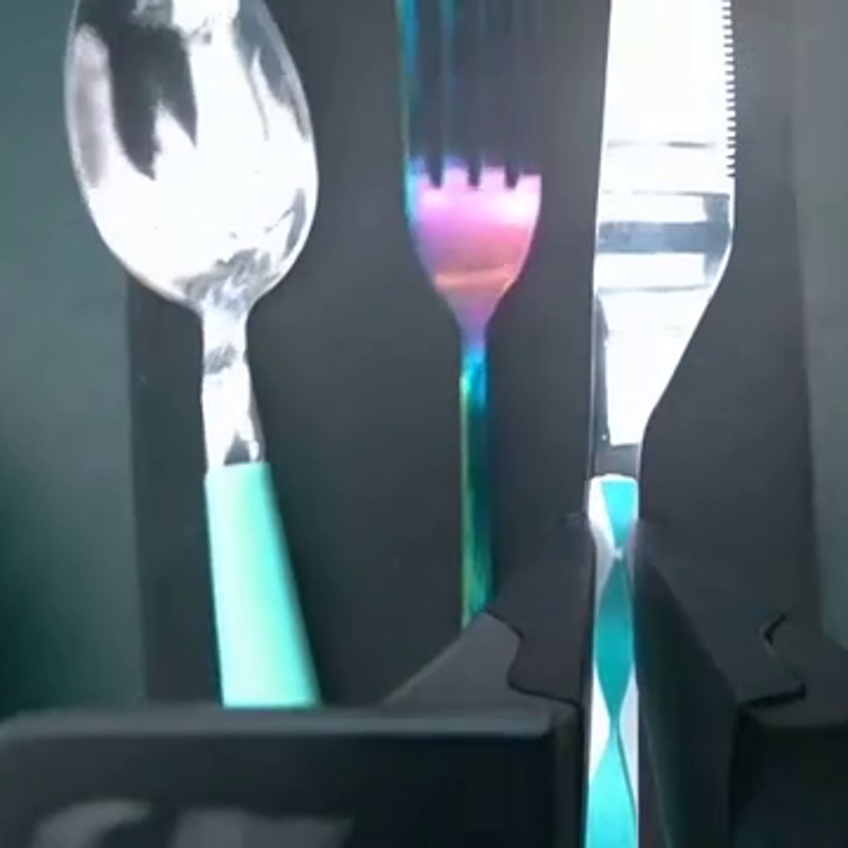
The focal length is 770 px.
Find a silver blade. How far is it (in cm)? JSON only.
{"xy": [670, 78], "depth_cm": 12.5}
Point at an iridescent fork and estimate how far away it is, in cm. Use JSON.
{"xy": [472, 168], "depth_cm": 12.8}
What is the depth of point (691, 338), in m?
0.13
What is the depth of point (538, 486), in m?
0.13
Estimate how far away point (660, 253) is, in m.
0.13
